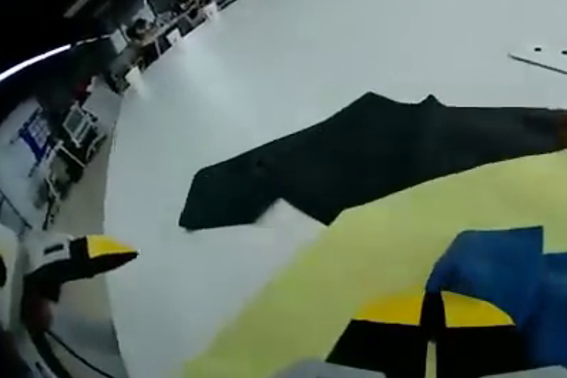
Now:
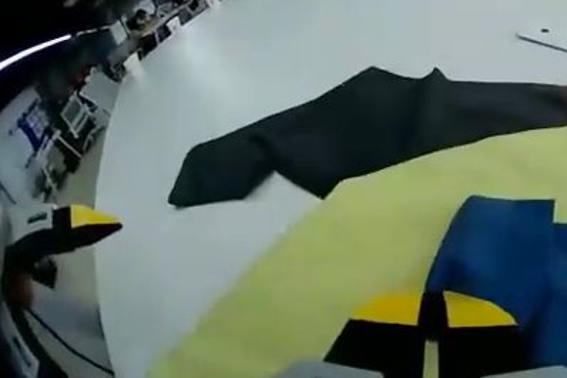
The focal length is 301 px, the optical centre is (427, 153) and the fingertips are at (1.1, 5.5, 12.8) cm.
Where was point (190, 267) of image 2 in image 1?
[203, 288]
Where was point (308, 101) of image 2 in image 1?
[309, 127]
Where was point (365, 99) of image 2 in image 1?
[363, 126]
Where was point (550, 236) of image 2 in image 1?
[540, 262]
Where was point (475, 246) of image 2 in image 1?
[468, 270]
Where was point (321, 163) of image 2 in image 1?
[323, 190]
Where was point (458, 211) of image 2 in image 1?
[452, 243]
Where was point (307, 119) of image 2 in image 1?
[308, 145]
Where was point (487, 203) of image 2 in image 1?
[480, 235]
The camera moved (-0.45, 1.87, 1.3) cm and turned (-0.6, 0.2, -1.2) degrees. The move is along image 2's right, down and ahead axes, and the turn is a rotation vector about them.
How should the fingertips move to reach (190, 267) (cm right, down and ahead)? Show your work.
In image 1: (203, 288)
Lens distortion: too large to triangulate
Depth ≈ 17.2 cm
Right of the camera ≈ -18.9 cm
Down from the camera ≈ 9.1 cm
Offset = (right, down, depth) - fingertips = (-18.9, 9.1, 17.2) - (1.1, 5.5, 12.8) = (-20.0, 3.6, 4.4) cm
Between the fingers? no
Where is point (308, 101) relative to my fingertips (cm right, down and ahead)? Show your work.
In image 1: (309, 127)
Lens distortion: too large to triangulate
Depth ≈ 27.9 cm
Right of the camera ≈ -11.8 cm
Down from the camera ≈ -5.1 cm
Offset = (right, down, depth) - fingertips = (-11.8, -5.1, 27.9) - (1.1, 5.5, 12.8) = (-12.9, -10.6, 15.1) cm
Between the fingers? no
